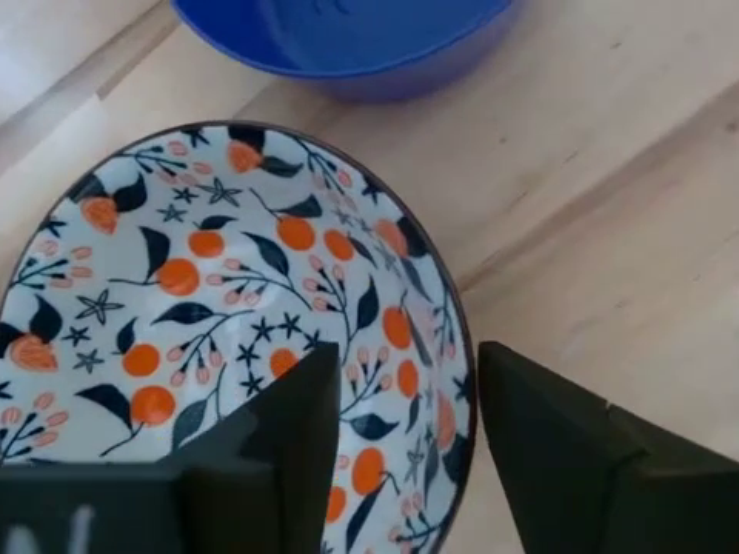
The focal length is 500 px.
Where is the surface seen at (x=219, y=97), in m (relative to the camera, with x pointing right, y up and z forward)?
(-0.053, 0.063, 0.176)

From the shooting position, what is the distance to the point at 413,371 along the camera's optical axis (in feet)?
0.426

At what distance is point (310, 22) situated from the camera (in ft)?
0.554

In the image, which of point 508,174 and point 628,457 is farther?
point 508,174

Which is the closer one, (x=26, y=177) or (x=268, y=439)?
(x=268, y=439)

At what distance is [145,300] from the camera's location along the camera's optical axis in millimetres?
147

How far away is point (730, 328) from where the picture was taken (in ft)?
0.449

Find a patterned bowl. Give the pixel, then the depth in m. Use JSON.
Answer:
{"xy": [225, 322], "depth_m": 0.152}

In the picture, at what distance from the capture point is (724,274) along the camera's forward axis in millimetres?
138

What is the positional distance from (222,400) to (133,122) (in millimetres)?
109

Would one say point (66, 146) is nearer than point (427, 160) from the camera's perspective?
No

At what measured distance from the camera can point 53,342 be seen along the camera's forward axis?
0.446ft

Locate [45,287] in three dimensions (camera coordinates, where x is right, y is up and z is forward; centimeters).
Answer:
(-8.7, -0.3, 13.2)

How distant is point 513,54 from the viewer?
154mm

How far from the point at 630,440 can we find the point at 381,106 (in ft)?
0.423

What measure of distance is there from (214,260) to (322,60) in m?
0.077

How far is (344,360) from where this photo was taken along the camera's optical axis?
0.477 ft

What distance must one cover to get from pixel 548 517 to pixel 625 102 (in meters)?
0.123
